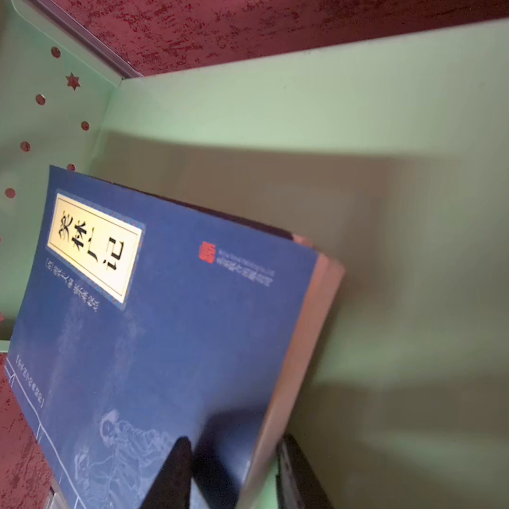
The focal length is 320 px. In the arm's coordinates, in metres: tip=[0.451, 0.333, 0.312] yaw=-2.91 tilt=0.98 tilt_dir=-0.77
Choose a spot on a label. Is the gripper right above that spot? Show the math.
Label: pixel (97, 241)
Going straight down, the gripper lands at: (231, 459)
Offset right in the picture: about -0.071 m
Offset up in the picture: about 0.082 m
Picture right, in the arm's axes = (cos(yaw), sin(yaw)) = (cos(-2.91), sin(-2.91)) = (-0.973, -0.230)
Picture up, in the arm's axes = (-sin(yaw), cos(yaw)) = (0.230, -0.973)
Move = offset right * picture right + offset up * picture up = -0.071 * (-0.973, -0.230) + 0.082 * (0.230, -0.973) = (0.088, -0.063) m
New position = tip + move = (0.451, 0.333) + (0.088, -0.063) = (0.539, 0.270) m
Length of the move = sqrt(0.088^2 + (-0.063)^2) = 0.108 m
Lined up (within 0.02 m)? 0.108 >= 0.02, so no
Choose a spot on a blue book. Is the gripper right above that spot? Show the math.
Blue book: pixel (179, 300)
Going straight down, the gripper lands at: (231, 459)
Offset right in the picture: about -0.013 m
Offset up in the picture: about 0.045 m
Picture right, in the arm's axes = (cos(yaw), sin(yaw)) = (cos(-2.91), sin(-2.91)) = (-0.973, -0.230)
Picture up, in the arm's axes = (-sin(yaw), cos(yaw)) = (0.230, -0.973)
Move = offset right * picture right + offset up * picture up = -0.013 * (-0.973, -0.230) + 0.045 * (0.230, -0.973) = (0.023, -0.041) m
New position = tip + move = (0.451, 0.333) + (0.023, -0.041) = (0.474, 0.292) m
Length of the move = sqrt(0.023^2 + (-0.041)^2) = 0.047 m
Lined up (within 0.02 m)? 0.047 >= 0.02, so no
